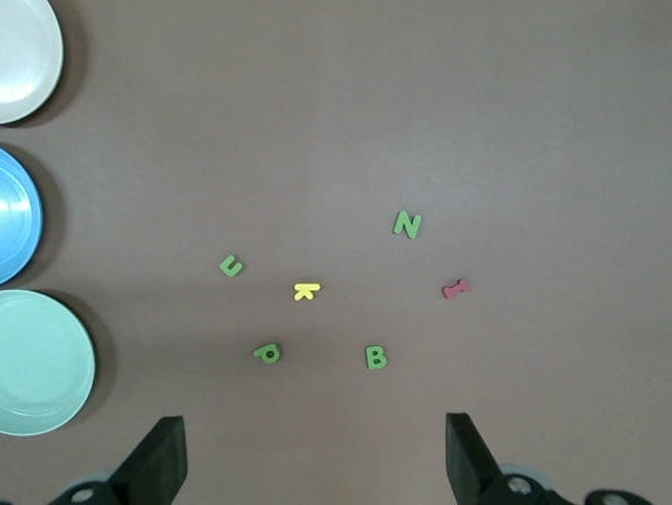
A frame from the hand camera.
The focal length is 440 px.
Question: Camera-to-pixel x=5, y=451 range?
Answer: 622 mm

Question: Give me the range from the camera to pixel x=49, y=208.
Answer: 598 mm

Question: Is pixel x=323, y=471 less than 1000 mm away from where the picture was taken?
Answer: yes

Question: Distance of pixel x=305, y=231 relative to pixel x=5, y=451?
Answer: 526 mm

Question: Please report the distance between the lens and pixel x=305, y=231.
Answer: 590 mm

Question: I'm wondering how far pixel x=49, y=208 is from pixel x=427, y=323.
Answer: 531 mm

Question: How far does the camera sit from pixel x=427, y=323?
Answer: 592 mm

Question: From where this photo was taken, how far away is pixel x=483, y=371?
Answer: 595 mm

